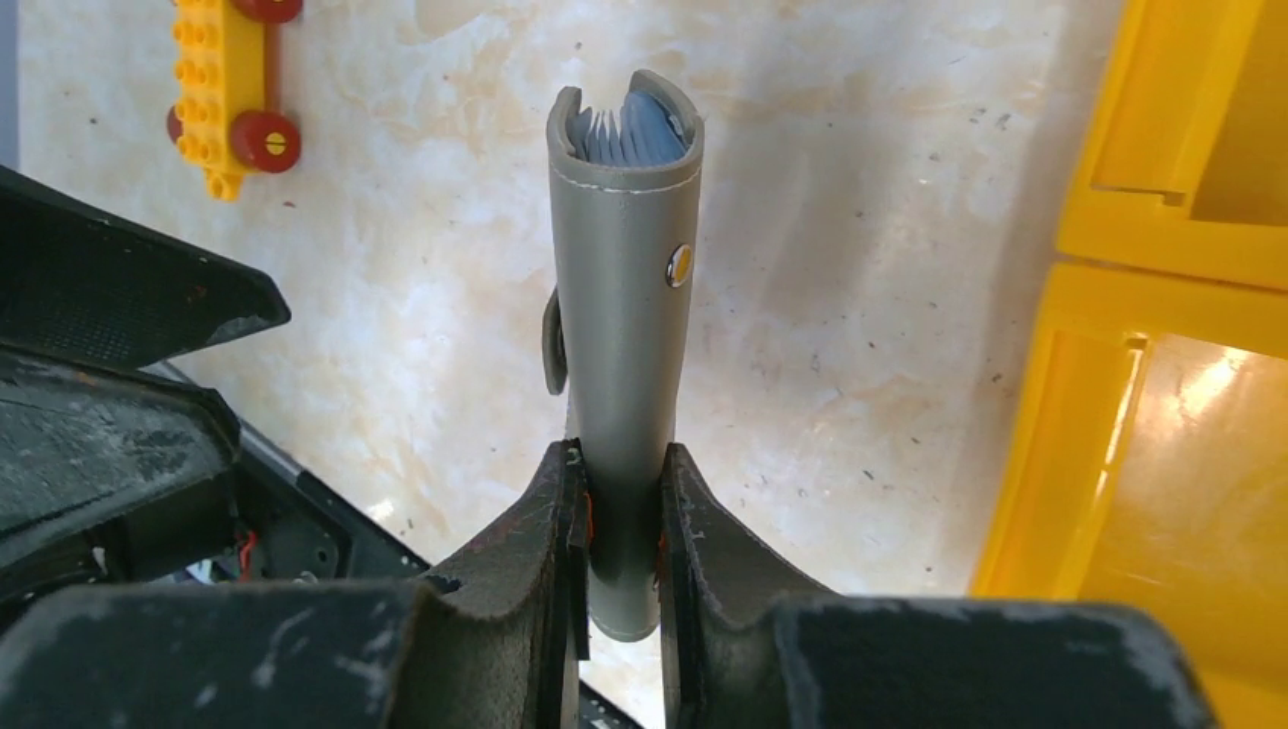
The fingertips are 9.2 centimetres off the work surface.
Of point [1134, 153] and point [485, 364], point [485, 364] is lower.
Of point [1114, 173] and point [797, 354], point [797, 354] is lower.
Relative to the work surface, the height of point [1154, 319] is 5.3 centimetres.
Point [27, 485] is 17.6 centimetres above the work surface.
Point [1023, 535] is 3.8 centimetres above the work surface.
